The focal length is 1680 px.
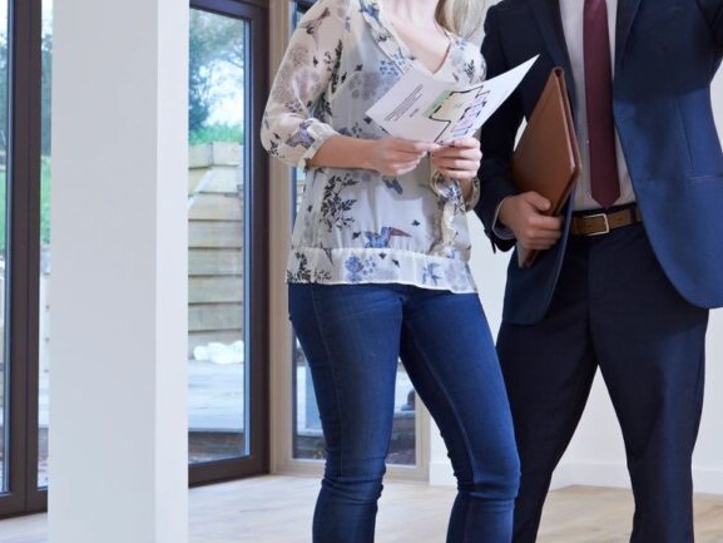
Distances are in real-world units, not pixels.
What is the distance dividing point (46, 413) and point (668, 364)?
11.8 ft

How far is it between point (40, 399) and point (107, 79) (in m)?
1.76

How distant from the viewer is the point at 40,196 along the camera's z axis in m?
5.91

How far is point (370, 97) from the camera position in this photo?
2679 mm

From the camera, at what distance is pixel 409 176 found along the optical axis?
2.66m

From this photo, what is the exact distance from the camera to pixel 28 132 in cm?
587

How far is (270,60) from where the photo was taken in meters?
7.23

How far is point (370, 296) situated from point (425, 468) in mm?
4481

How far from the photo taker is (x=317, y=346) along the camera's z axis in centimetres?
266

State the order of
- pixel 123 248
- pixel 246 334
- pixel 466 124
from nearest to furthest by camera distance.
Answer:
pixel 466 124
pixel 123 248
pixel 246 334

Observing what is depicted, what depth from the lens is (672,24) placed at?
2770 millimetres

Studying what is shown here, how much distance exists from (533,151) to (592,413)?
445 cm

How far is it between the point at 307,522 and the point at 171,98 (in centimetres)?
180

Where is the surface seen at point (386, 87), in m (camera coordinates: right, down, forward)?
(0.04, -0.29, 2.67)

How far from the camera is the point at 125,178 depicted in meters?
4.49

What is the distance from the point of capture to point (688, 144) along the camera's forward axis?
274 cm

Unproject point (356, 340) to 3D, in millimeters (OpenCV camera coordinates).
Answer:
(-9, 105, 2607)

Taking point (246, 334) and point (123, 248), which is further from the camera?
point (246, 334)

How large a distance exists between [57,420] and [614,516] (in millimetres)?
2201

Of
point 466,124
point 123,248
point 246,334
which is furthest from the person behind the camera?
point 246,334

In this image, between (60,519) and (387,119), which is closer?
(387,119)

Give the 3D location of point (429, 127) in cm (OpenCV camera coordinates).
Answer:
(10, -22, 253)

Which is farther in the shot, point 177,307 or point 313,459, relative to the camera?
point 313,459
